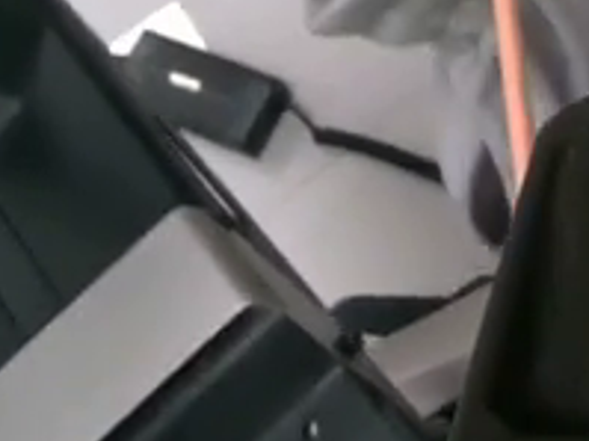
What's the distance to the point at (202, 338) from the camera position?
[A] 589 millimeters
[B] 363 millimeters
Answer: [B] 363 millimeters
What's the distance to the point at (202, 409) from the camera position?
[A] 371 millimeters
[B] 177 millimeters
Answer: [A] 371 millimeters
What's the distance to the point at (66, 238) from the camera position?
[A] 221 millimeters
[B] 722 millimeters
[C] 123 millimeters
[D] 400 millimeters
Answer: [D] 400 millimeters
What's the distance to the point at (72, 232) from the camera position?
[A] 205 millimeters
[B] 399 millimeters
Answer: [B] 399 millimeters
